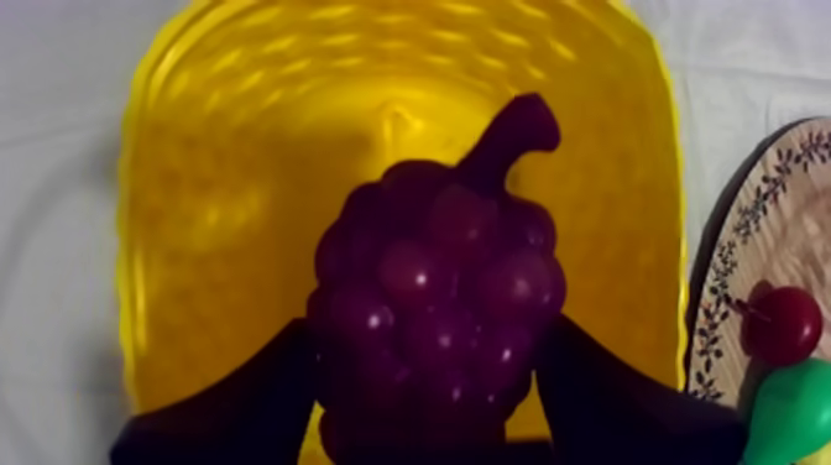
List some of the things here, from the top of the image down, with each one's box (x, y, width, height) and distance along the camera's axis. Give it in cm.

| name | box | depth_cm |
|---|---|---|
| yellow plastic basket | [117, 0, 569, 412] | 22.0 |
| round wooden plate | [686, 119, 145, 293] | 25.1 |
| red toy cherry | [743, 287, 81, 79] | 22.1 |
| green plastic toy | [744, 359, 87, 106] | 20.8 |

